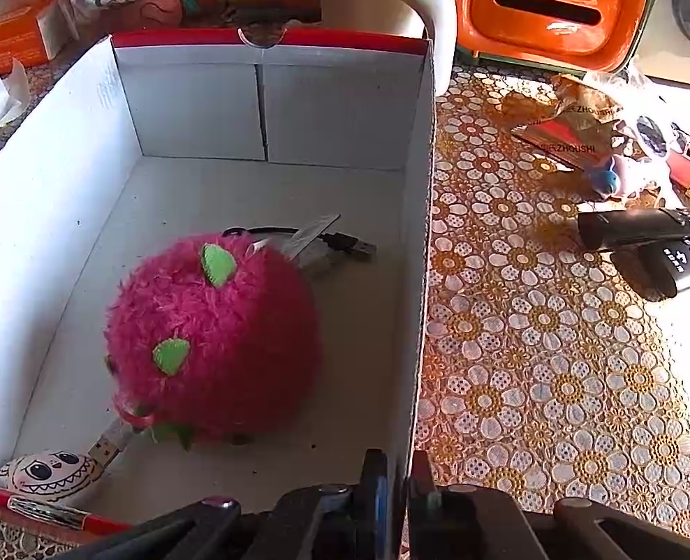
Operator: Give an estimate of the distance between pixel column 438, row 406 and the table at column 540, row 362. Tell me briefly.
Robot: Around 5.7 cm.
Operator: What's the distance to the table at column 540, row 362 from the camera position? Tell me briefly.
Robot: Somewhere near 24.1 cm.
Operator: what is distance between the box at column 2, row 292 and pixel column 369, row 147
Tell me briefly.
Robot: approx 22.2 cm
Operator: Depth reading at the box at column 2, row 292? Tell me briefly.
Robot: Somewhere near 21.6 cm.
